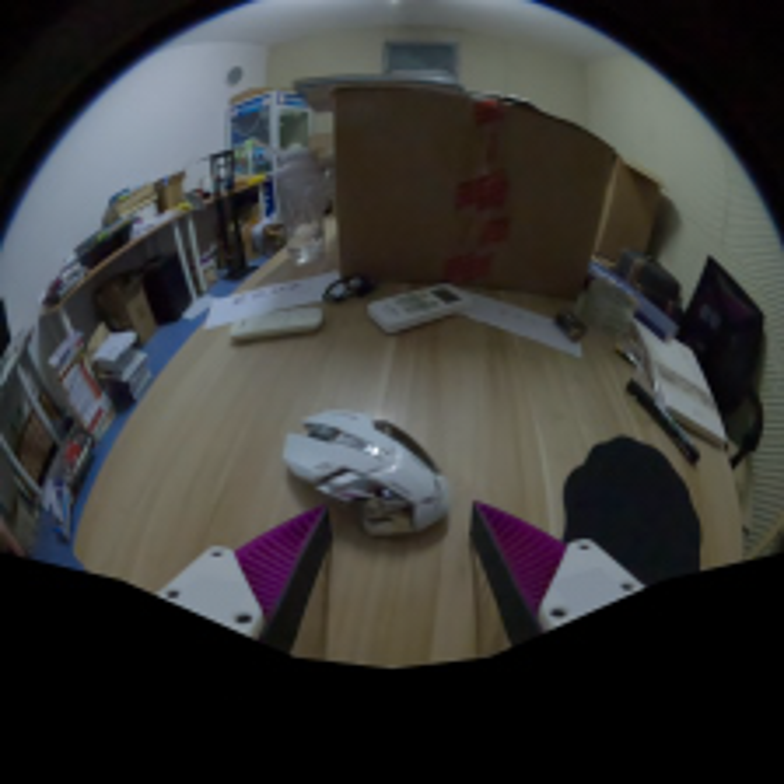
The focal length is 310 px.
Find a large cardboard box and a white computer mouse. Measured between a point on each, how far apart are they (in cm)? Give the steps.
Large cardboard box: pixel (432, 187), depth: about 33.9 cm
White computer mouse: pixel (348, 456), depth: about 18.9 cm
Difference in the image plane: about 32.2 cm
Depth difference = 33.9 - 18.9 = 15.0 cm
Straight-line distance = sqrt(difference in the image plane^2 + depth difference^2) = sqrt(32.2^2 + 15.0^2) = 35.5 cm
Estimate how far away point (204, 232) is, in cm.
201.4
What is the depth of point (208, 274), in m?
2.082
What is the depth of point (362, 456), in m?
0.188
